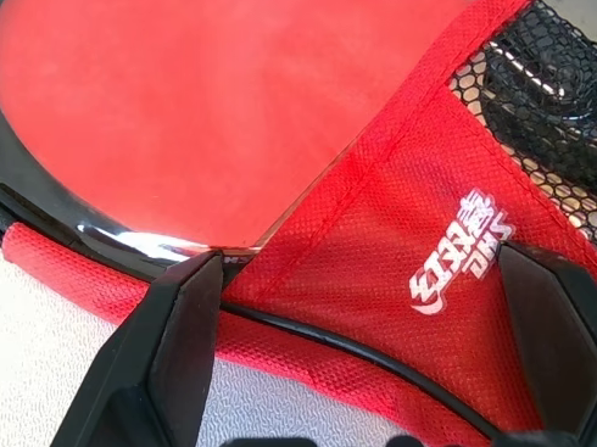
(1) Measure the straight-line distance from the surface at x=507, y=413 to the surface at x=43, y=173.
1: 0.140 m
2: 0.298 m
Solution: 1
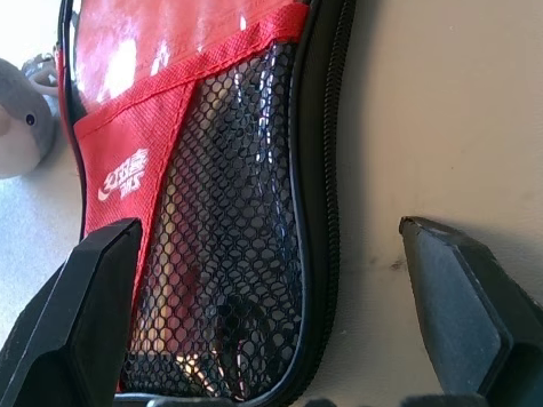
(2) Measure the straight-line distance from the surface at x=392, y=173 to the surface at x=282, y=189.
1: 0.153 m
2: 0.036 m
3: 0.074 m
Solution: 2
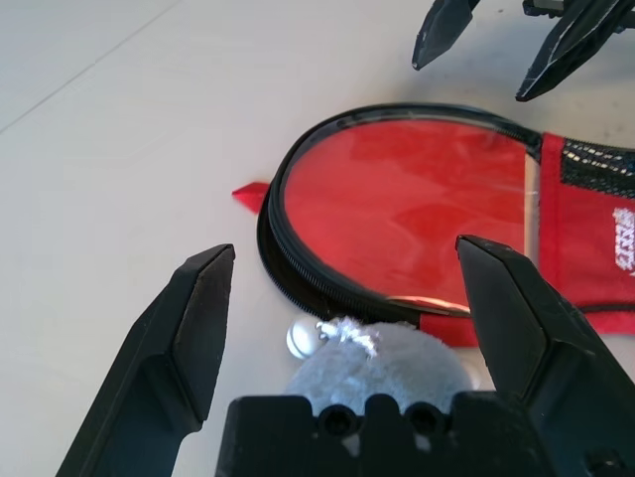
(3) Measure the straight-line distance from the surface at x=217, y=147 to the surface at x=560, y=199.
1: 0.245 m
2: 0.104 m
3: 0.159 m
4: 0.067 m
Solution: 1
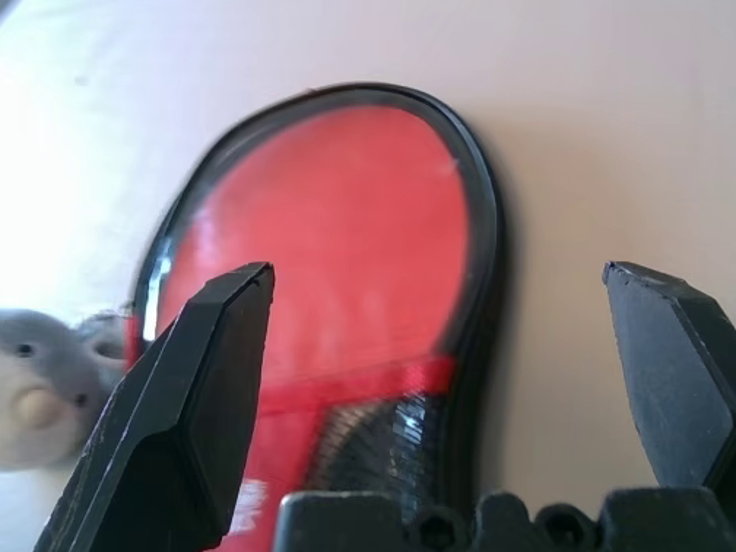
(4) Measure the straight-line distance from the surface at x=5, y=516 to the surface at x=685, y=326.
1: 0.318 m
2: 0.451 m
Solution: 1
